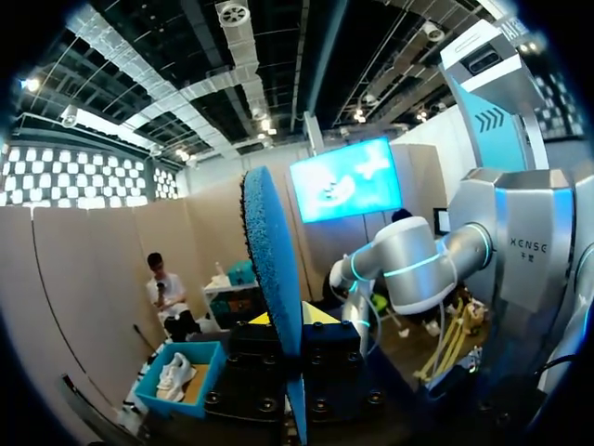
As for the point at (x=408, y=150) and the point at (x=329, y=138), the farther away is the point at (x=329, y=138).
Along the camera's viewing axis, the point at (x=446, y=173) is 2.22 m out.
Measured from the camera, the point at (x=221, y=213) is 2.47 m away.
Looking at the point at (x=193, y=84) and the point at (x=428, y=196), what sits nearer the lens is the point at (x=428, y=196).
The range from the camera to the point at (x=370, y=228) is 2.08 m.
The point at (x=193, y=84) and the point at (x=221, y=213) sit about 3.10 m from each other.
